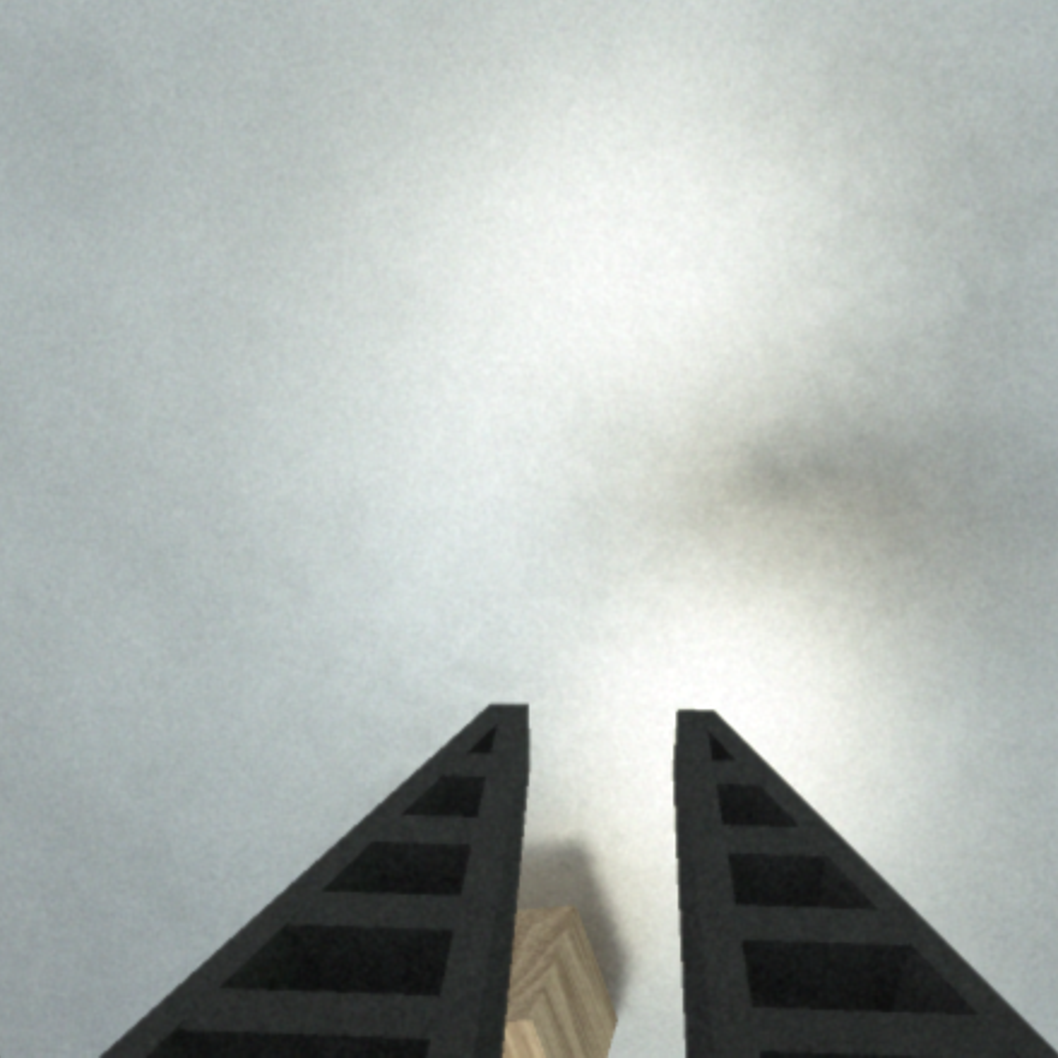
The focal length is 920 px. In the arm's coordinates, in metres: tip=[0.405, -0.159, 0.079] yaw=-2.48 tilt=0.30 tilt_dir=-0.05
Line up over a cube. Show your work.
Cube: pixel (556, 989)
Going straight down, the gripper lands at: (662, 602)
Gap right in the image ≈ -0.013 m
Gap up in the image ≈ -0.070 m
Image right, in the arm's axes = (cos(yaw), sin(yaw)) = (cos(-2.48), sin(-2.48)) = (-0.789, -0.614)
Image up, in the arm's axes = (-sin(yaw), cos(yaw)) = (0.614, -0.789)
Move = gap right × image right + gap up × image up = -0.013 × (-0.789, -0.614) + (-0.070) × (0.614, -0.789) = (-0.033, 0.063) m
Target = tip + move = (0.405, -0.159) + (-0.033, 0.063) = (0.372, -0.096) m
Distance to move = √((-0.033)² + 0.063²) = 0.071 m
Lined up to begin with (within 0.02 m)? 0.071 ≥ 0.02, so no
